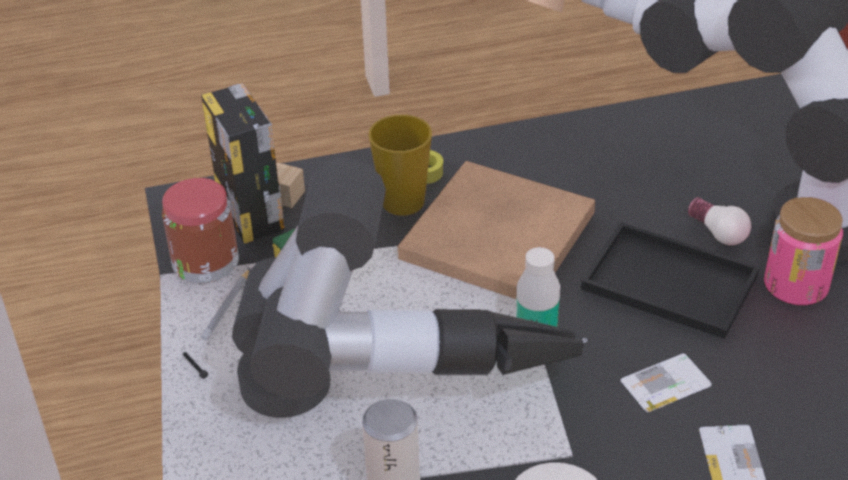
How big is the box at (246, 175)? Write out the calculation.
Actual size ~ 19.2 cm
Edges: (232, 86), (257, 238)
Apparent size = sqrt((257 - 232)**2 + (238 - 86)**2) = 154 px
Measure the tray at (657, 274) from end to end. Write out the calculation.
Actual size ~ 18.2 cm
Edges: (599, 255), (743, 303)
Apparent size = sqrt((743 - 599)**2 + (303 - 255)**2) = 152 px
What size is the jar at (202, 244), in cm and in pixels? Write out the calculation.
Actual size ~ 12.4 cm
Edges: (190, 179), (210, 281)
Apparent size = sqrt((210 - 190)**2 + (281 - 179)**2) = 104 px
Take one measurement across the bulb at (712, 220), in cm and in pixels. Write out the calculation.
Actual size ~ 7.8 cm
Edges: (689, 215), (749, 230)
Apparent size = sqrt((749 - 689)**2 + (230 - 215)**2) = 62 px
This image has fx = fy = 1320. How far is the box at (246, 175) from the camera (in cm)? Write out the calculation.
Depth = focal length * actual size / apparent size = 1320 * 19.2 / 154 = 164.6 cm
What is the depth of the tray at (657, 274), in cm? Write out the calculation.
Depth = focal length * actual size / apparent size = 1320 * 18.2 / 152 = 158.1 cm
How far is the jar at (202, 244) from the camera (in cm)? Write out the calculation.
Depth = focal length * actual size / apparent size = 1320 * 12.4 / 104 = 157.4 cm
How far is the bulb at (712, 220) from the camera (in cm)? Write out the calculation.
Depth = focal length * actual size / apparent size = 1320 * 7.8 / 62 = 166.1 cm
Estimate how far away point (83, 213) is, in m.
3.034
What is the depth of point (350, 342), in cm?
129.1
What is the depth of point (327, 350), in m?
1.278
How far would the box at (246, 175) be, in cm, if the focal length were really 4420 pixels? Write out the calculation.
Depth = focal length * actual size / apparent size = 4420 * 19.2 / 154 = 551.1 cm
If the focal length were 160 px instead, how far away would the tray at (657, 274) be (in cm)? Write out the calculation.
Depth = focal length * actual size / apparent size = 160 * 18.2 / 152 = 19.2 cm
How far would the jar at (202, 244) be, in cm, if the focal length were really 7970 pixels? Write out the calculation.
Depth = focal length * actual size / apparent size = 7970 * 12.4 / 104 = 950.3 cm
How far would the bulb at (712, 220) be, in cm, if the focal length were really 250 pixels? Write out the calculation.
Depth = focal length * actual size / apparent size = 250 * 7.8 / 62 = 31.5 cm
